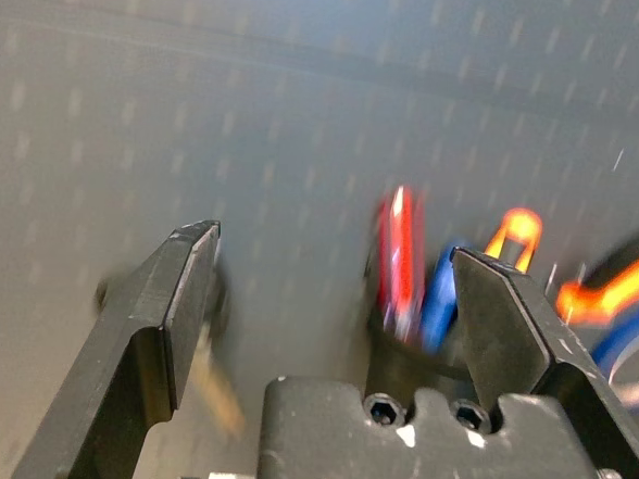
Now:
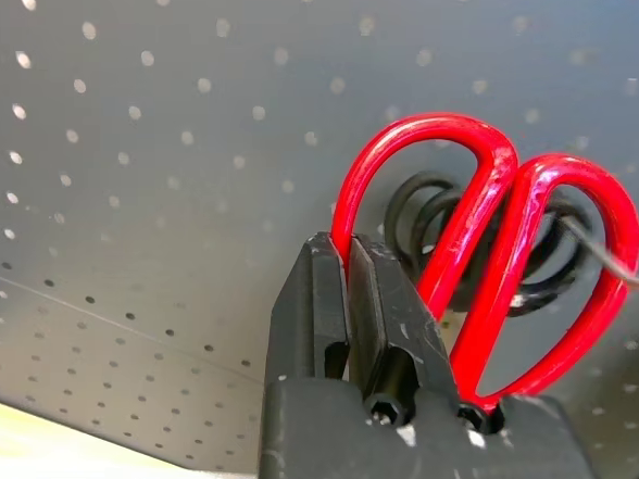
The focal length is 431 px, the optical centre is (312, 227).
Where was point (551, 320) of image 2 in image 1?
[300, 345]
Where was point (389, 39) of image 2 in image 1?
[78, 221]
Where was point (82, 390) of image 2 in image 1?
out of view
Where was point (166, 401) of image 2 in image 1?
out of view
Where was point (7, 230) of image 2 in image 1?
out of view
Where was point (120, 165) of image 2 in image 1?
out of view
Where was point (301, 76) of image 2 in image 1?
[34, 259]
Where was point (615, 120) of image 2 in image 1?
[247, 217]
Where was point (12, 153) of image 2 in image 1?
out of view
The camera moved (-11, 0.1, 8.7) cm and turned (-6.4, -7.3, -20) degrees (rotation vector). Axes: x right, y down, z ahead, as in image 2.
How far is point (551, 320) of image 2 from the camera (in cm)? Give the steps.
Match in image 1: (300, 345)
Lens distortion: small
Corrected for the turn = (300, 345) rotated by (6.4, 7.3, 20) degrees = (323, 294)
Shift in x = 323 - 551 = -228 px
Pixels from centre = 323 - 312 = 11 px
Depth = (focal length · move right - pixels from centre · move ahead) / shift = (431 · (-11) - 11 · 8.7) / (-228) = (-4741 - 95.7) / (-228) = -4836.7 / (-228) = 21.2 cm
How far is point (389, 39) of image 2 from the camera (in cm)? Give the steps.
Match in image 1: (78, 221)
Lens distortion: small
Corrected for the turn = (78, 221) rotated by (6.4, 7.3, 20) degrees = (164, 108)
Shift in x = 164 - 389 = -225 px
Pixels from centre = 164 - 312 = -148 px
Depth = (focal length · move right - pixels from centre · move ahead) / shift = (431 · (-11) - (-148) · 8.7) / (-225) = (-4741 - (-1287.6)) / (-225) = -3453.4 / (-225) = 15.3 cm
